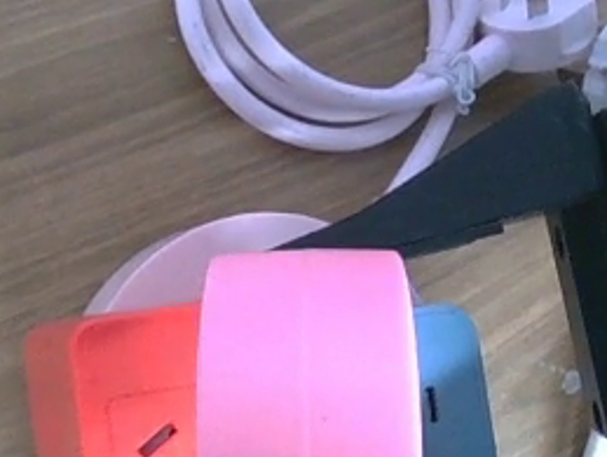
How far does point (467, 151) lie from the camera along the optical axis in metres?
0.162

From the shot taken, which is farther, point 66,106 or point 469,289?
point 469,289

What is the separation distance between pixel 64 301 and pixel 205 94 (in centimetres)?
7.1

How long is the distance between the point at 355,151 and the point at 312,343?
211 mm

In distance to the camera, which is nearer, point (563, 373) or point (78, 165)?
point (78, 165)

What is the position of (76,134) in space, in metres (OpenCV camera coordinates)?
(-0.062, -0.026, 0.251)

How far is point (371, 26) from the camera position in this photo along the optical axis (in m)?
0.291

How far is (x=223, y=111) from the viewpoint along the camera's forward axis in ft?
0.880

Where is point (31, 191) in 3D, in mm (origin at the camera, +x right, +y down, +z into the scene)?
(-72, -10, 245)

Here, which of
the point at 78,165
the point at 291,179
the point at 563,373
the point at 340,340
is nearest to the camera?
the point at 340,340

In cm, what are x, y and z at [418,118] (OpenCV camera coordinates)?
(3.6, -3.5, 29.2)

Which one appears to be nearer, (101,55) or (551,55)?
(101,55)

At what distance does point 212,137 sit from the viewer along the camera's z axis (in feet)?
0.872

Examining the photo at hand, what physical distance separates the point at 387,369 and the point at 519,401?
0.233 m

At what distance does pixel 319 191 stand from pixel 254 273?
20.3 centimetres

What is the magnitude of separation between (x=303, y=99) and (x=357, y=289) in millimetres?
198

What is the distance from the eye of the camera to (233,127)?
0.269 meters

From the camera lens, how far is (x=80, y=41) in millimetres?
255

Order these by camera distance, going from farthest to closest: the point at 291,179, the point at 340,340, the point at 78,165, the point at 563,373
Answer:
the point at 563,373
the point at 291,179
the point at 78,165
the point at 340,340

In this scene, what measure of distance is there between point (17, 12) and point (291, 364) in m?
0.205

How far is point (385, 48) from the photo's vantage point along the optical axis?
0.956 ft

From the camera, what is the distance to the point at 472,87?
0.282 meters

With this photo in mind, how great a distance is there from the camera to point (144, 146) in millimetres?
258
